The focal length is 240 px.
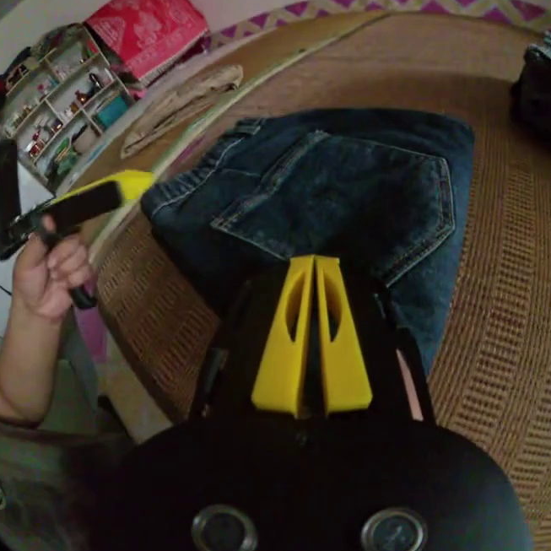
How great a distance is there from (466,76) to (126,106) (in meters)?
3.06

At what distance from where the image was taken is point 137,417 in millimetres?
251

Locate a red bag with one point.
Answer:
(150, 21)

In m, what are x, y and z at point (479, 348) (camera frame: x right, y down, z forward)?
(0.148, 0.058, 0.133)

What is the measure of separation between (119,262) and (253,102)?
47.1 centimetres

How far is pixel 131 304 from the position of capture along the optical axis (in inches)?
13.05

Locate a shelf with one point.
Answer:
[53,101]

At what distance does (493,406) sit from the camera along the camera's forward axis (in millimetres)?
110

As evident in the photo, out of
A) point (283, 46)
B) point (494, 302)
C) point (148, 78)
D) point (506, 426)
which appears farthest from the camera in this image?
point (148, 78)

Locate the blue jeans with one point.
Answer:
[330, 186]

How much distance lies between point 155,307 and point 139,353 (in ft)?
0.21

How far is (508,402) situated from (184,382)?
0.960 feet

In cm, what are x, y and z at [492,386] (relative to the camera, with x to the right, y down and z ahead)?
(15.0, 8.4, 11.6)

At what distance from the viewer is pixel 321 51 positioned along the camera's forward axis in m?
0.60

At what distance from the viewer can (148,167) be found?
1.750ft

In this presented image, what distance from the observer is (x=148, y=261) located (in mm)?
356

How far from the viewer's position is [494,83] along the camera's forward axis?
0.825 ft

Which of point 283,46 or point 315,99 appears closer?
point 315,99

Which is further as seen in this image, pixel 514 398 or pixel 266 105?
pixel 266 105

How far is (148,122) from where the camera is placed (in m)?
0.65
